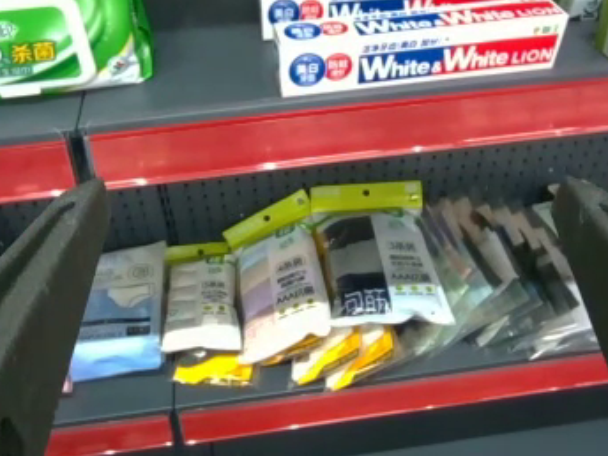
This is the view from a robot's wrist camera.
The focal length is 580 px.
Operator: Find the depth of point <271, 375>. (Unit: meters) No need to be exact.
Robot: 0.72 meters.
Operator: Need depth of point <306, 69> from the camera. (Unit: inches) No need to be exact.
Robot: 16 inches.
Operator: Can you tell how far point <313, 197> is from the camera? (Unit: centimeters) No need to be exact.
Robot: 80 centimeters.
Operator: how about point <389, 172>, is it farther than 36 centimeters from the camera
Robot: Yes.
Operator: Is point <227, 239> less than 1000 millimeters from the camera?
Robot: Yes.
